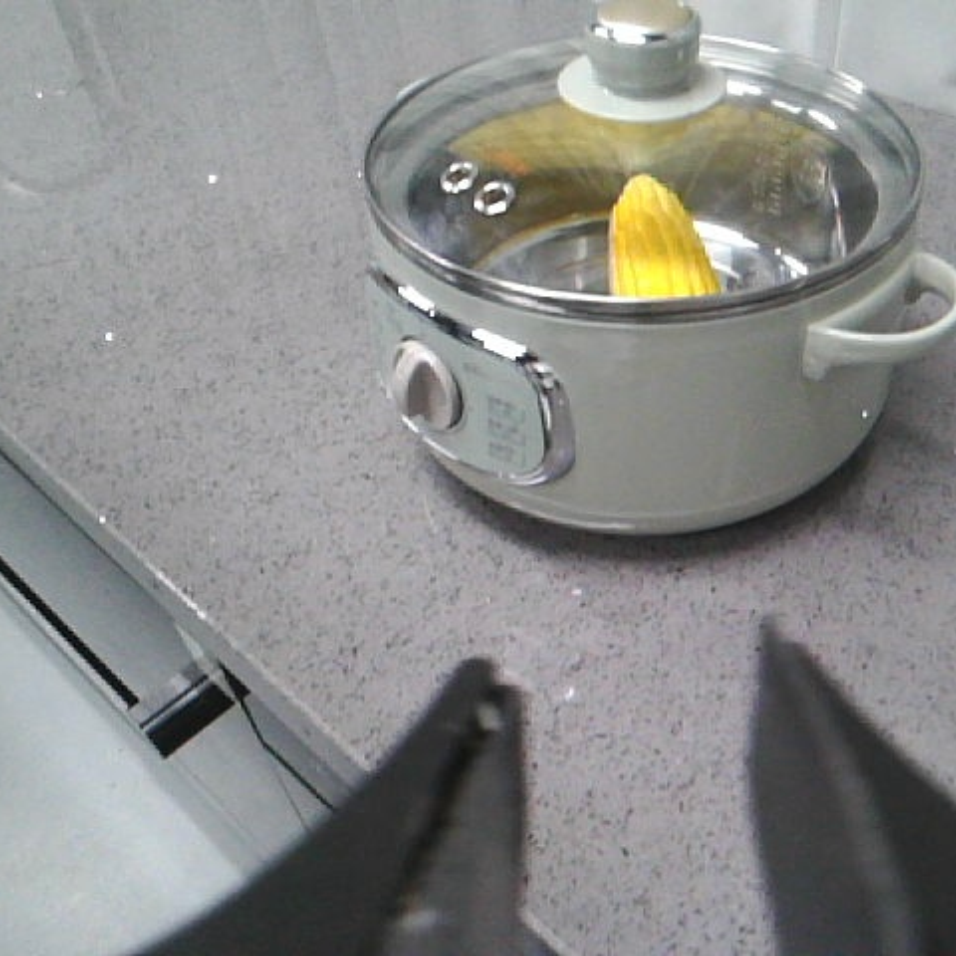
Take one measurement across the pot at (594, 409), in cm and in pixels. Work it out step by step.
True size: about 24.4 cm
Edge pixels: (384, 385), (919, 157)
Size in the image = sqrt((919 - 384)^2 + (385 - 157)^2) = 582 px
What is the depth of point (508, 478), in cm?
40.0
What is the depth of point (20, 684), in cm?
134.1
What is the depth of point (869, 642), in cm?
40.7
